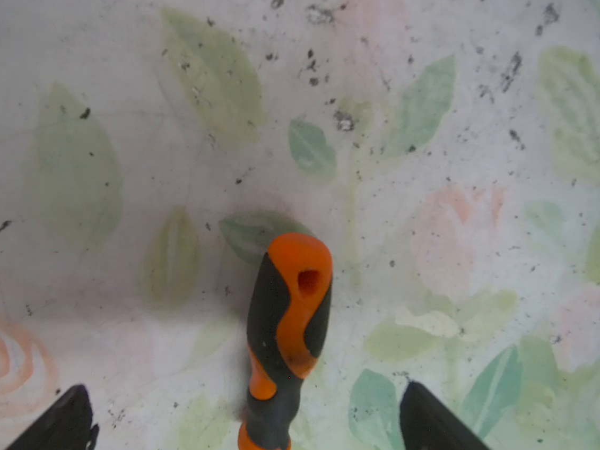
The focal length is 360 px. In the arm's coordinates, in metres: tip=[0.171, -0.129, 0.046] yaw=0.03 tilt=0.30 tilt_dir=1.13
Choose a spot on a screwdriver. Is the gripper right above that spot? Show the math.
Screwdriver: at (289, 332)
Where the gripper would land: (232, 331)
Gap right in the picture ≈ 0.014 m
Gap up in the picture ≈ 0.012 m
Picture right, in the arm's axes = (cos(yaw), sin(yaw)) = (cos(0.03), sin(0.03)) = (1.000, 0.030)
Picture up, in the arm's axes = (-sin(yaw), cos(yaw)) = (-0.030, 1.000)
Move = gap right · picture right + gap up · picture up = 0.014 · (1.000, 0.030) + 0.012 · (-0.030, 1.000) = (0.014, 0.012) m
Goal = tip + move = (0.171, -0.129) + (0.014, 0.012) = (0.185, -0.117) m
Length of the move = √(0.014² + 0.012²) = 0.018 m
Lined up (within 0.02 m)? 0.018 < 0.02, so yes
